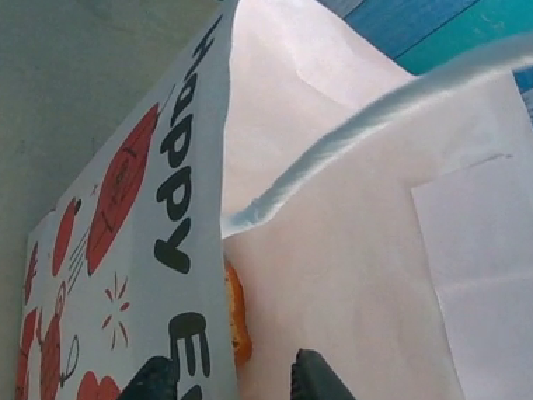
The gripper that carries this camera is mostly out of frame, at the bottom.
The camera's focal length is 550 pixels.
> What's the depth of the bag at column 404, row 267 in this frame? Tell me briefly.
Maybe 22.2 centimetres.
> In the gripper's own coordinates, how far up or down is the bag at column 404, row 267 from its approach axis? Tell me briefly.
You'd move 5.5 centimetres down.
